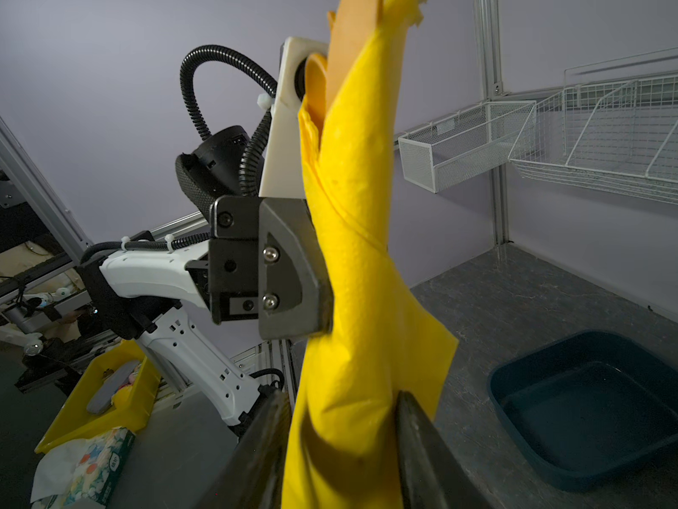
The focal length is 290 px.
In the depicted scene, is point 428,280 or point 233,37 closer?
point 233,37

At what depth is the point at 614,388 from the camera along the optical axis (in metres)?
0.464

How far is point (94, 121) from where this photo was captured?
549mm

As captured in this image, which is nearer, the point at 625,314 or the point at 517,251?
the point at 625,314

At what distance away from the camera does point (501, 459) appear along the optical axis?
0.439 meters

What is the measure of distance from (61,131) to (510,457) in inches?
37.28

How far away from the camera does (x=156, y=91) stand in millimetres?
557

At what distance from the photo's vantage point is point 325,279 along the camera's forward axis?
0.082 m

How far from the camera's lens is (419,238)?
839 mm

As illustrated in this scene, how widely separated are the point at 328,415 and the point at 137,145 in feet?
2.287

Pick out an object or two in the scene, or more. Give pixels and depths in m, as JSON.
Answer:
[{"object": "dark blue tray", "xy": [598, 409], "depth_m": 0.448}]

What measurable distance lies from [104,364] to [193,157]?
3.252ft

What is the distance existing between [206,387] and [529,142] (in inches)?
30.40

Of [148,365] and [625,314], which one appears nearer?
[625,314]

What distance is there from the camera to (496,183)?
2.737ft

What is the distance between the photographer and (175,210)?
645 millimetres

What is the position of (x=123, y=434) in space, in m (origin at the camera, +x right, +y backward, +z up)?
(-0.488, -0.656, -0.379)

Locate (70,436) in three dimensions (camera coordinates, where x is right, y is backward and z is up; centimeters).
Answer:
(-59.1, -63.9, -37.3)
